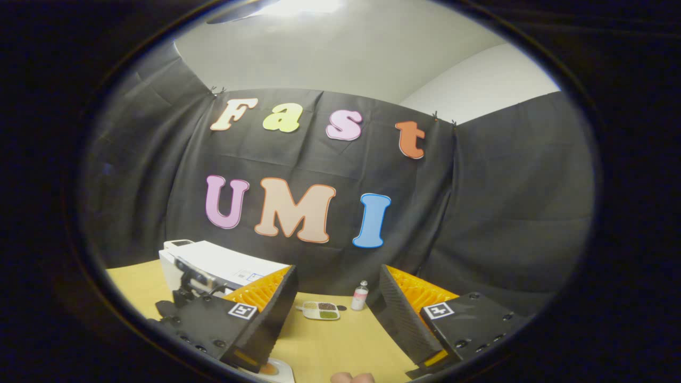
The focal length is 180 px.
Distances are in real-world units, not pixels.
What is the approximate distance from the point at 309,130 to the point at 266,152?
266 millimetres

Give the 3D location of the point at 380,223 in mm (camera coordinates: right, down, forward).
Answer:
(194, 160, 830)

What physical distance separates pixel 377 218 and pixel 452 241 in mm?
426

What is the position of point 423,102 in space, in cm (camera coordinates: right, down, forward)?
(96.5, -123.6, 154.9)

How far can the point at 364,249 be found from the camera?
2.676 feet

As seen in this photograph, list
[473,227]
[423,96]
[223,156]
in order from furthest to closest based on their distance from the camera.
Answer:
[423,96], [223,156], [473,227]

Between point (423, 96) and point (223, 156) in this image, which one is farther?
point (423, 96)

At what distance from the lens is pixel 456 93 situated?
3.359 feet

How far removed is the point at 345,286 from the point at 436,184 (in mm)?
802

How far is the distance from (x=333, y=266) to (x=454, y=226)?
0.661 metres

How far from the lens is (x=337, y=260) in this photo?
789 mm

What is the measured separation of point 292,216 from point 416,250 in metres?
0.697

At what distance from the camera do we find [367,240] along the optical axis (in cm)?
81.4

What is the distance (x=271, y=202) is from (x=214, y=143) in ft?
1.829

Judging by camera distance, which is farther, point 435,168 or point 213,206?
point 435,168

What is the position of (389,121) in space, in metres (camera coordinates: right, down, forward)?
(0.292, -0.511, 0.917)

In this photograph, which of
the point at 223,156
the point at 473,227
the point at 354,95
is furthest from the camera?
the point at 354,95

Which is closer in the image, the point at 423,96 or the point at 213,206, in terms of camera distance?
the point at 213,206

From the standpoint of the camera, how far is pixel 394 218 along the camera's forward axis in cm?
85.3

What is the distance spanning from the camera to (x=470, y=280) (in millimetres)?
495

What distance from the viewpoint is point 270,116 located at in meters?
0.827

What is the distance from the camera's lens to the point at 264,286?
100 mm

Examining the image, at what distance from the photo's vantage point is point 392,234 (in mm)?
844
